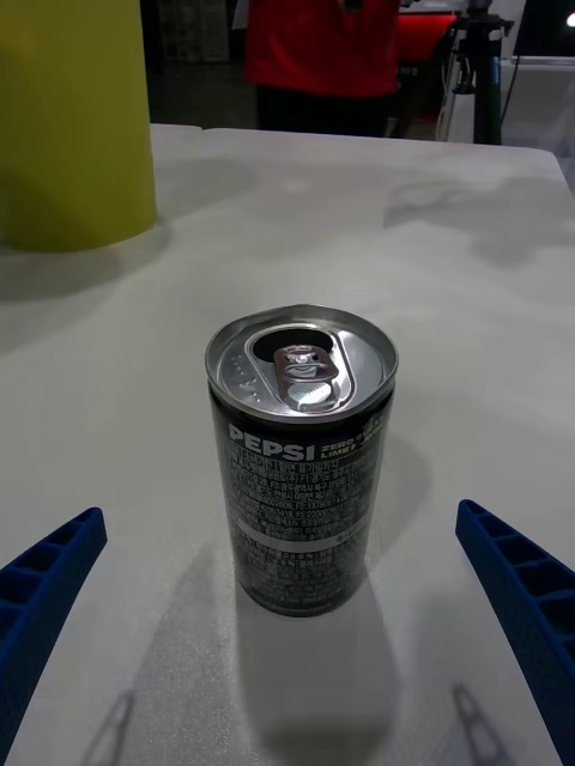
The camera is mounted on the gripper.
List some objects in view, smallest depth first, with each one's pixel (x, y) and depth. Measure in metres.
- yellow cylinder: [76, 160]; 0.395 m
- black tripod: [474, 38]; 1.097 m

